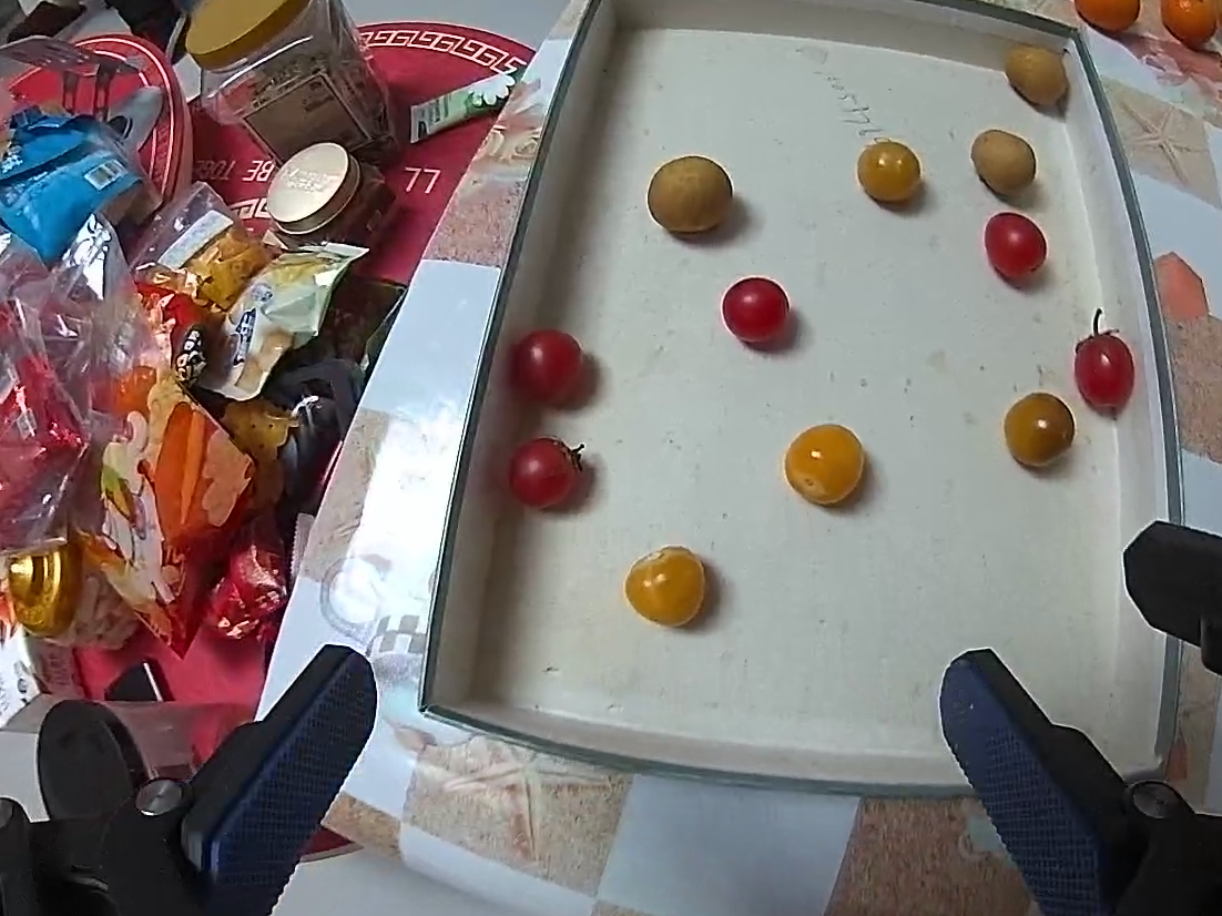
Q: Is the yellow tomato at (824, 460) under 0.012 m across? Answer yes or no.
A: No.
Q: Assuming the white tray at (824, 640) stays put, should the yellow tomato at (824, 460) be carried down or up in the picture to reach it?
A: down
